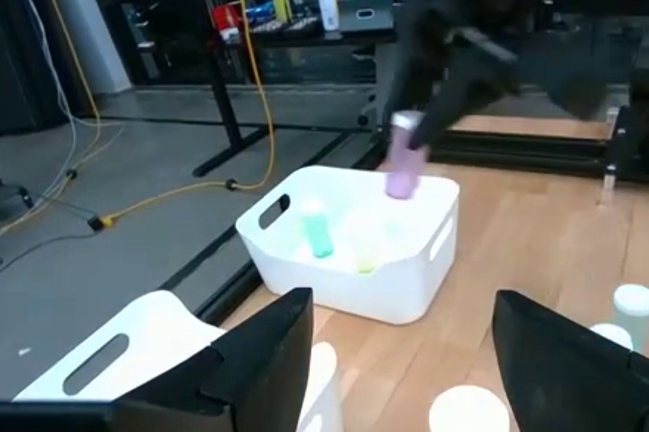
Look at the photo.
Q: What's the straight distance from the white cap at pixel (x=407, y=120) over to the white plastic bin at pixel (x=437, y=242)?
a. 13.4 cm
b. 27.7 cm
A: a.
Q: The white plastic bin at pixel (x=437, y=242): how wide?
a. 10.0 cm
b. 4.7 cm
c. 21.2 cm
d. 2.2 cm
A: c.
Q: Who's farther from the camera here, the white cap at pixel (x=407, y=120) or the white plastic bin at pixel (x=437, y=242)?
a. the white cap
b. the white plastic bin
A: b.
